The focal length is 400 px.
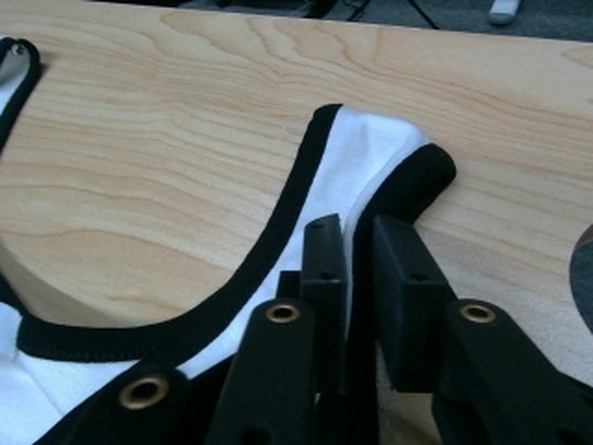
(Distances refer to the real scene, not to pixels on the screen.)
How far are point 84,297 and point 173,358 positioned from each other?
0.063 m

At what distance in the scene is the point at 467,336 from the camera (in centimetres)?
6.0

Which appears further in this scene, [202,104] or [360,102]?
[202,104]

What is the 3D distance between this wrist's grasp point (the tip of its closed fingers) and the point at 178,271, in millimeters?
57

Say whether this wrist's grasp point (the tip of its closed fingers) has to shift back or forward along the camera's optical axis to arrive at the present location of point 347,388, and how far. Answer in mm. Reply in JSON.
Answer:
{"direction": "back", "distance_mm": 33}

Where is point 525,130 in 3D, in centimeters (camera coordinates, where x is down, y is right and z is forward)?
(-2.9, 7.2, 12.3)

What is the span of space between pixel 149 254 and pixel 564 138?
137mm

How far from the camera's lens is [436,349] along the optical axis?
6.9 cm

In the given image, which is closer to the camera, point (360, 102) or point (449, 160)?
point (449, 160)

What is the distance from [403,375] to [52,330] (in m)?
0.083

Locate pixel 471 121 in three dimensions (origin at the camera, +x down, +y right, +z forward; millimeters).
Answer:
(-34, 58, 130)

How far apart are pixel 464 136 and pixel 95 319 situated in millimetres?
132

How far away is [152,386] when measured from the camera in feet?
0.191

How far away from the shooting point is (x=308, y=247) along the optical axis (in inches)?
3.28

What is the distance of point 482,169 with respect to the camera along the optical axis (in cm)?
12.0

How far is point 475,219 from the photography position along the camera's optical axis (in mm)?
112

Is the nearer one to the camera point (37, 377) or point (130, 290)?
point (37, 377)

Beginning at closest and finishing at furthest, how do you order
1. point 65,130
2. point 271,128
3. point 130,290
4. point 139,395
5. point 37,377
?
1. point 139,395
2. point 37,377
3. point 130,290
4. point 271,128
5. point 65,130

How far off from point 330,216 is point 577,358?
2.58 inches

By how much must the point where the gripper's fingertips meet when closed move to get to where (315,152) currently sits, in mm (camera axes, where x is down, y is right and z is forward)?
(-26, -9, 2)

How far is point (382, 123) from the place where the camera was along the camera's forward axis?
106 millimetres

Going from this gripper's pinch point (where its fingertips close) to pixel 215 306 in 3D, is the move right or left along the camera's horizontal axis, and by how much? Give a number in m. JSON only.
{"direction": "left", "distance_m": 0.034}

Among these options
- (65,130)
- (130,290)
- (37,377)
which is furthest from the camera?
(65,130)

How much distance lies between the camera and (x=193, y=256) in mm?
133

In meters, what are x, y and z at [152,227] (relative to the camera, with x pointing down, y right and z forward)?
(0.002, -0.050, 0.144)

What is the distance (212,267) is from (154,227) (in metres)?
0.031

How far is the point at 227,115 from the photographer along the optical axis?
164 millimetres
